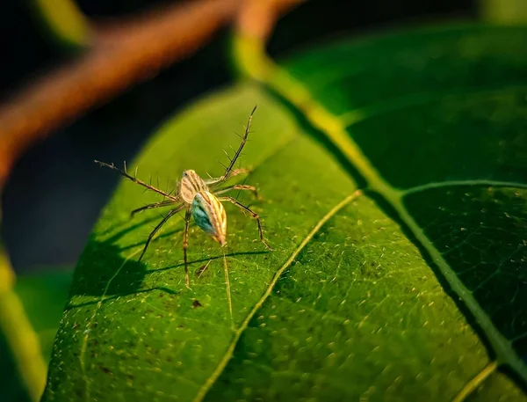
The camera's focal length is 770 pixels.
How far away from the viewer does the spider on leaf at x=198, y=201 sit? About 3.1 in.
What's the minimum gripper opening that fits around the spider on leaf at x=198, y=201? Around 0.5 in across.
